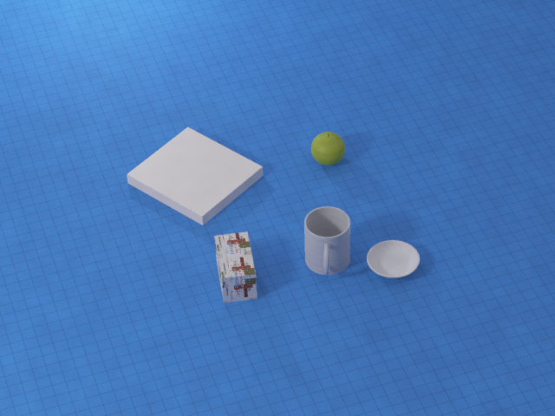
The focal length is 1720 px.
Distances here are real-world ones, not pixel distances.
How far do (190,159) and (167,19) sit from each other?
53.8 cm

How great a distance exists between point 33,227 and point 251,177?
464 millimetres

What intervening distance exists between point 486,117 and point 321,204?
1.491ft

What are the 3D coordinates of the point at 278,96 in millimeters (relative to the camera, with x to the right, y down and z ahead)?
(3, -249, 3831)

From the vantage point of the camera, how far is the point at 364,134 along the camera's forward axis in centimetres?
372.8

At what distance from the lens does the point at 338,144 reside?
11.876ft

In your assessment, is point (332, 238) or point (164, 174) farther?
point (164, 174)

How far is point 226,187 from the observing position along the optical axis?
357.7cm

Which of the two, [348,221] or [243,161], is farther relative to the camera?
[243,161]

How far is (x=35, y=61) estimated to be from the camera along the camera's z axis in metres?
3.950

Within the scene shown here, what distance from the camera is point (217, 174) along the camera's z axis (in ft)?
11.836

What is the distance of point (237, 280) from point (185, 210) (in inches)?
10.86

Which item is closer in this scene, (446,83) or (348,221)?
(348,221)

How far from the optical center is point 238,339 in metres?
3.300

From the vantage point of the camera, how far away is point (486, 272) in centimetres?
341.2

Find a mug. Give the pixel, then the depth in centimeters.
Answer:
(327,240), 335.4 centimeters

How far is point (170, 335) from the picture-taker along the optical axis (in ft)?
10.866

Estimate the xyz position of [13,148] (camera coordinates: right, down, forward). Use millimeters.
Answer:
(-574, -129, 3728)
